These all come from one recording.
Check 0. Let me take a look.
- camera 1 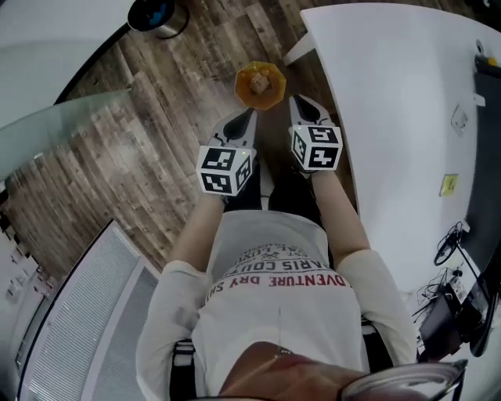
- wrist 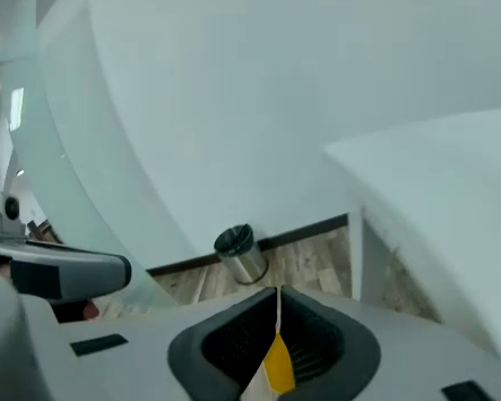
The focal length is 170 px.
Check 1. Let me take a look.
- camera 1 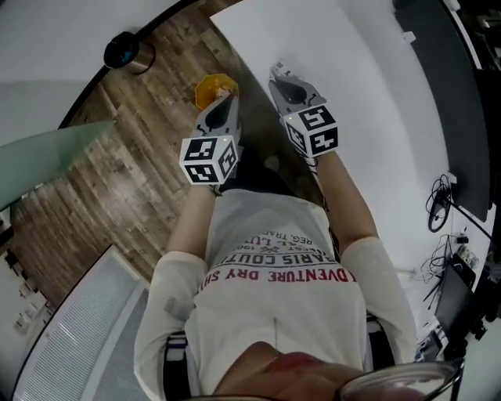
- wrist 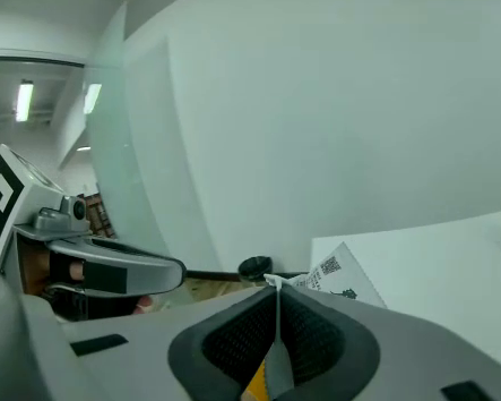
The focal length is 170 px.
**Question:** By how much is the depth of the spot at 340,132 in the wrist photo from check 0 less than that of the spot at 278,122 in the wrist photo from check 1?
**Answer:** 0.160 metres

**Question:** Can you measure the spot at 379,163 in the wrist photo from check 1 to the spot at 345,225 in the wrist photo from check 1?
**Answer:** 0.440 metres

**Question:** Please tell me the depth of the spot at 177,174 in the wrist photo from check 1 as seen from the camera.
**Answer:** 1.367 metres

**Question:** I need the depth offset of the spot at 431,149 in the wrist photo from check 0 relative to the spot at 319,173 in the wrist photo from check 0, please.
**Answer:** -0.820 metres

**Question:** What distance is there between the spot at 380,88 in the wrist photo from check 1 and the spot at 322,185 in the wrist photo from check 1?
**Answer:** 0.683 metres

